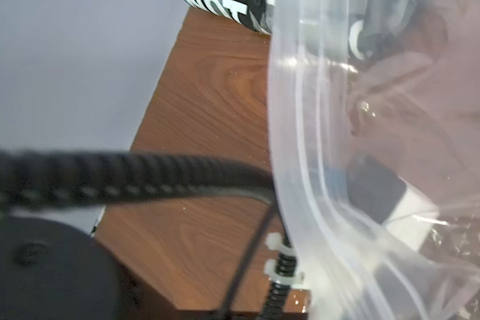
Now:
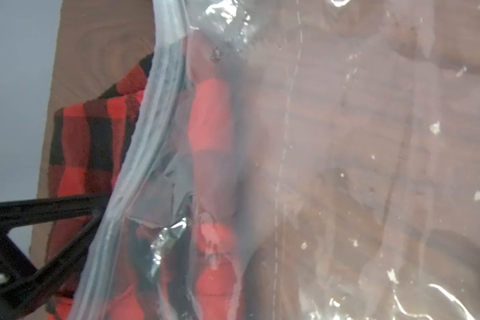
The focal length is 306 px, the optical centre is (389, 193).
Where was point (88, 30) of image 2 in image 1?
[212, 55]
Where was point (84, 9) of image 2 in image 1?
[208, 38]
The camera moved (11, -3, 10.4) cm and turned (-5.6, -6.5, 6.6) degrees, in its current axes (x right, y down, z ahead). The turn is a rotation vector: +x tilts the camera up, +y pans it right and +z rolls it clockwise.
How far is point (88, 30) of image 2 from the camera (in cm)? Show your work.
In image 1: (212, 55)
Lens distortion: small, but non-square pixels can throw off triangulation
Depth by eye ≈ 33.9 cm
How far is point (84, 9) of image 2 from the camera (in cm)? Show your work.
In image 1: (208, 38)
Lens distortion: small, but non-square pixels can throw off triangulation
Depth by eye ≈ 34.6 cm
